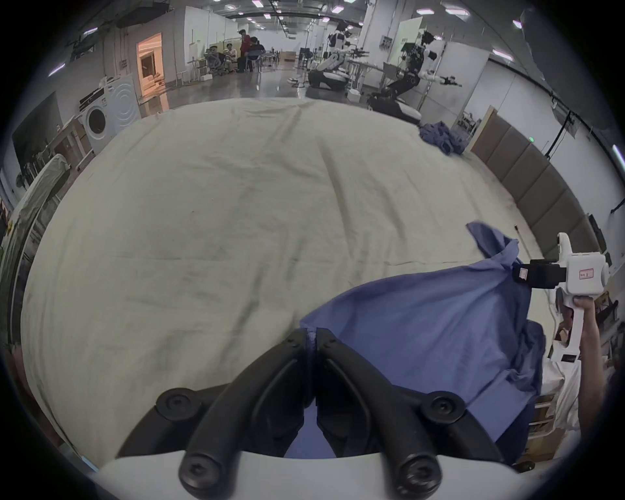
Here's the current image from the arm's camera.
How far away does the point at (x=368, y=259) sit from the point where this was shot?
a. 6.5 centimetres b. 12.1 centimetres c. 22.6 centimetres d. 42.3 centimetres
c. 22.6 centimetres
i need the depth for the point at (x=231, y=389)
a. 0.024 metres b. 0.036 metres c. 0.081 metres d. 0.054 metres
d. 0.054 metres
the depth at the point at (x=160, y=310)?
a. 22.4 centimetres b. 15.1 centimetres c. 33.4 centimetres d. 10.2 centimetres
b. 15.1 centimetres
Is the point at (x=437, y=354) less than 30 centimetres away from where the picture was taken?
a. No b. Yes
b. Yes
